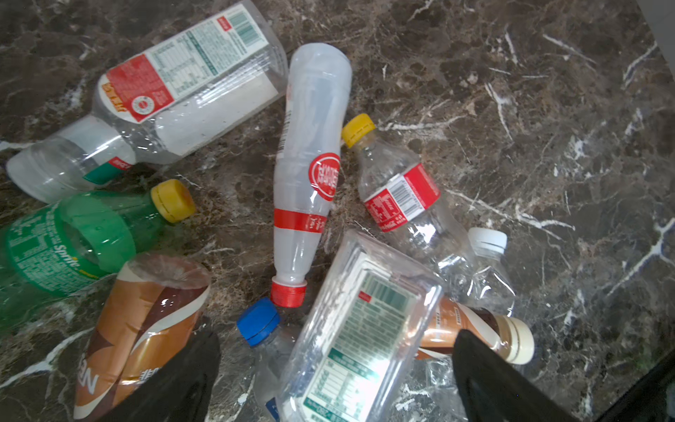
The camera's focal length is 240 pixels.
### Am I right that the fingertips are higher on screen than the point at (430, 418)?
Yes.

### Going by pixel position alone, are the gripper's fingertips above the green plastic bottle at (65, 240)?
No.

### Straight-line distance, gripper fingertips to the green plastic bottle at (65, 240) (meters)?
Approximately 0.18 m.

